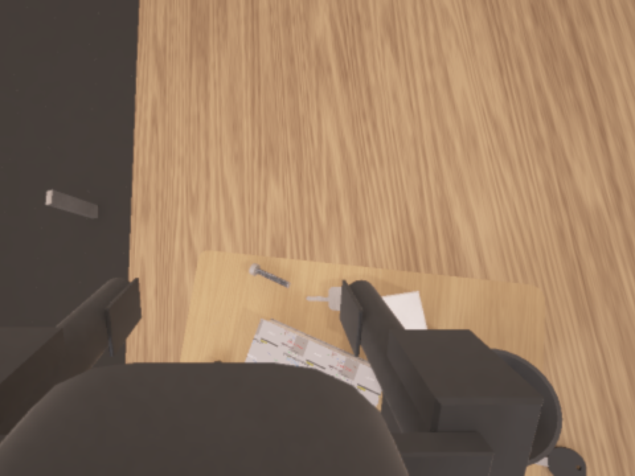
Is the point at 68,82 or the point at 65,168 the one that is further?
the point at 68,82

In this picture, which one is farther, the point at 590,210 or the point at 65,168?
the point at 65,168

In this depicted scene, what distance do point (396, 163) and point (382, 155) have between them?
0.73 inches

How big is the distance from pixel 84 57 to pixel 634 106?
243.9 centimetres

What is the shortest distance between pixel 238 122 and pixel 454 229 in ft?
1.03

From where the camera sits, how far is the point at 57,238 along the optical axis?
170.7cm

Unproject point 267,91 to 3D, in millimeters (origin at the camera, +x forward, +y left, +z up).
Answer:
(493, 70, 203)

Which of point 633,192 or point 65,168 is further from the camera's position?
point 65,168

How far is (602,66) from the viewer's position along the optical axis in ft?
1.29

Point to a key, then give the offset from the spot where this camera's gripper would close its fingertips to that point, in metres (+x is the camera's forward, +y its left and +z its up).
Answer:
(331, 298), offset (0.257, -0.048, -0.042)

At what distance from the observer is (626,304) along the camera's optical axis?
0.35m

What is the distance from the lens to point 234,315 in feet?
1.44

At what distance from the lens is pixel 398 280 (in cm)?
39.9

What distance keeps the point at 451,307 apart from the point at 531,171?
0.526ft

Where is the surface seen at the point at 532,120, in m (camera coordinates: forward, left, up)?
(0.400, -0.221, 0.122)

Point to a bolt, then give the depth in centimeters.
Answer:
(270, 277), 42.5 centimeters

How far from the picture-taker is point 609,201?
1.210 ft

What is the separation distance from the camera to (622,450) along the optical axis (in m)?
0.33

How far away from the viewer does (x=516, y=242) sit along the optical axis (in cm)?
38.0
